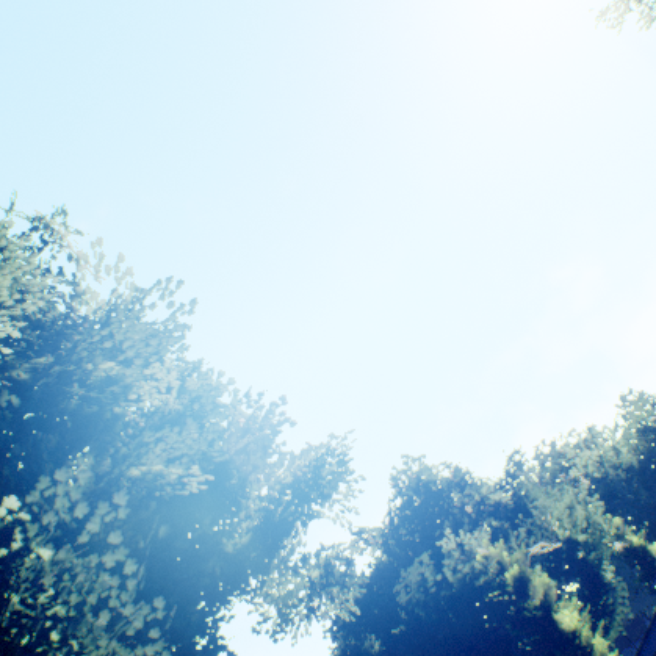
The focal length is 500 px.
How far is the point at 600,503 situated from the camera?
4188cm

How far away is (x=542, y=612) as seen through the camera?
104 feet

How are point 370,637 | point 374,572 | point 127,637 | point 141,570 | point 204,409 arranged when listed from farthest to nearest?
1. point 374,572
2. point 370,637
3. point 204,409
4. point 127,637
5. point 141,570

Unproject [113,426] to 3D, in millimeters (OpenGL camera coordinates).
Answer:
(-9869, -4574, -22943)

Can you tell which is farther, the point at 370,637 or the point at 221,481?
the point at 370,637

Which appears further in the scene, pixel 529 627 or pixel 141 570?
pixel 529 627

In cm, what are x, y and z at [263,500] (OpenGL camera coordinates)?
(-413, -1111, -3198)

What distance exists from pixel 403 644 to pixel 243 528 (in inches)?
752

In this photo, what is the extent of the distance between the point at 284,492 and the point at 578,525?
26143mm

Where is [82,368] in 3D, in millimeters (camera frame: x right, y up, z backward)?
(-10388, -1755, -21111)

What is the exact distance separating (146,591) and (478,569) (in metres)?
28.6

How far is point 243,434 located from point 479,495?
2845cm

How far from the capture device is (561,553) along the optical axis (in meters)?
42.6

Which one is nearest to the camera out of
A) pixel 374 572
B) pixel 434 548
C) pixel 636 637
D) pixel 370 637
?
pixel 370 637

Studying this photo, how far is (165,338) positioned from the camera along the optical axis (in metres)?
26.2

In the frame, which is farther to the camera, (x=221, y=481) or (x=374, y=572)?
(x=374, y=572)

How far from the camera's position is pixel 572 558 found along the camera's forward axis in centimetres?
4488

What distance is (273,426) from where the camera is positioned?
31.3 metres

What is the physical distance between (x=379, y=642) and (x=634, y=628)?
192 feet

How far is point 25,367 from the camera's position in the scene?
68.1ft

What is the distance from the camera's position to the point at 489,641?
122ft

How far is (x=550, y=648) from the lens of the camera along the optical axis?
32.0 m

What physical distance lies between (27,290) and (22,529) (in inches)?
636
